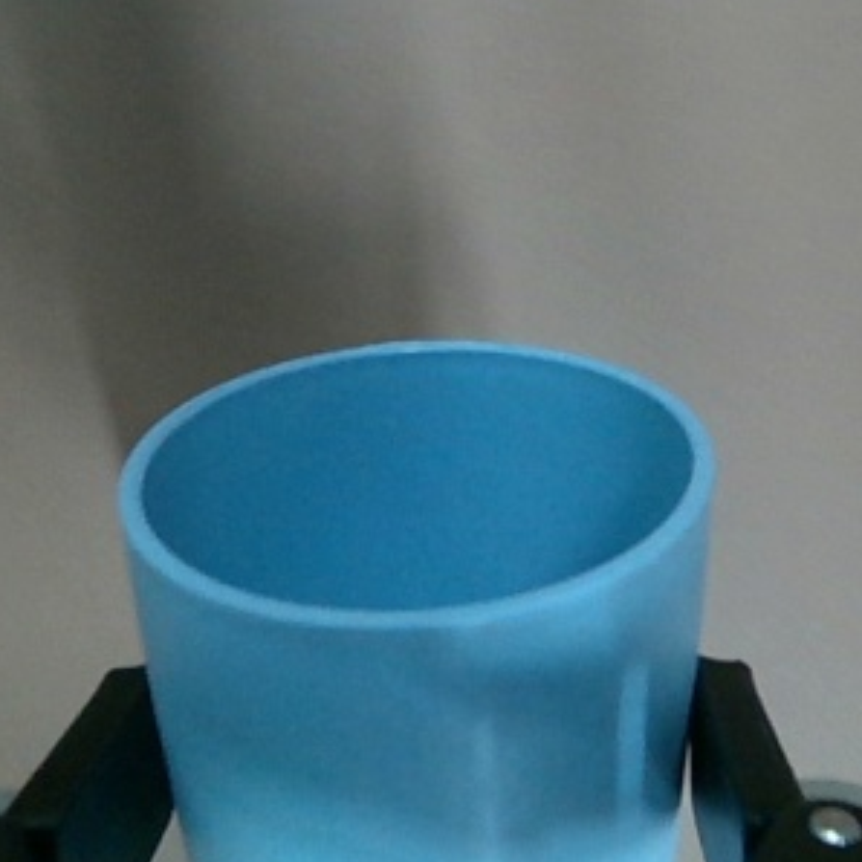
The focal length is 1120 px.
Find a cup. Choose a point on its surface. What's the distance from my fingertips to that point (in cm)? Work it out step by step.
Where the fingertips would meet: at (430, 710), depth ≈ 16.4 cm
Cup: at (417, 556), depth ≈ 18.4 cm
Ahead = object depth - fingertip depth = 18.4 - 16.4 = 2.0 cm
Right of the fingertips ≈ -0.3 cm
Down from the fingertips ≈ -1.8 cm
Straight-line distance = sqrt(ahead^2 + right^2 + down^2) = sqrt(2.0^2 + (-0.3)^2 + (-1.8)^2) = 2.7 cm
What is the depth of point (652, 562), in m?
0.125
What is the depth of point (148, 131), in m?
0.228
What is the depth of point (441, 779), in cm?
12.0
